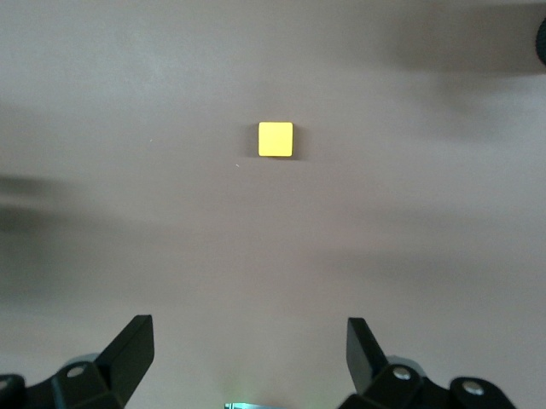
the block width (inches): 2
